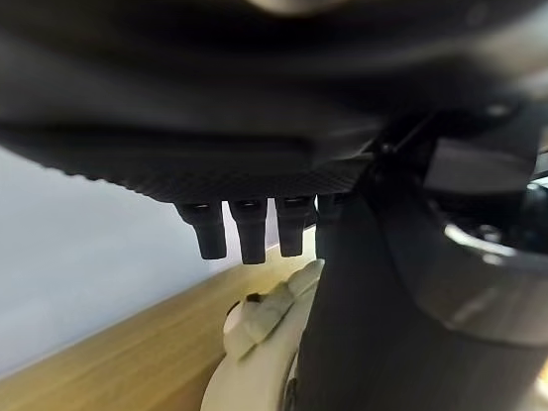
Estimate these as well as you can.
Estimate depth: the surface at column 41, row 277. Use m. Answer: 0.136 metres
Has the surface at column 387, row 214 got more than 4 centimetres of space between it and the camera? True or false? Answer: true
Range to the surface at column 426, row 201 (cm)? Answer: 5.8 centimetres
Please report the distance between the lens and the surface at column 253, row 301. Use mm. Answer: 145 millimetres
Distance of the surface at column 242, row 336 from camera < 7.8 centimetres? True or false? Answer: false
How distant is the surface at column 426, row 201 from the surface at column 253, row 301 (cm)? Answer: 10.7 centimetres
